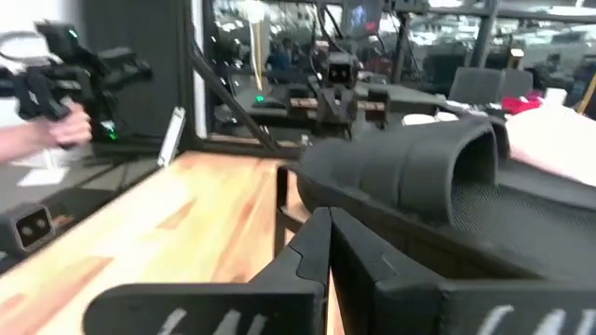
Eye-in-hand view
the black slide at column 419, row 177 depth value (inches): 5.8
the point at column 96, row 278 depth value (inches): 13.0
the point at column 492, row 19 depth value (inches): 136.2
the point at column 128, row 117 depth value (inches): 31.3
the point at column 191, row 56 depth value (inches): 27.0
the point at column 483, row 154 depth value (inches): 7.5
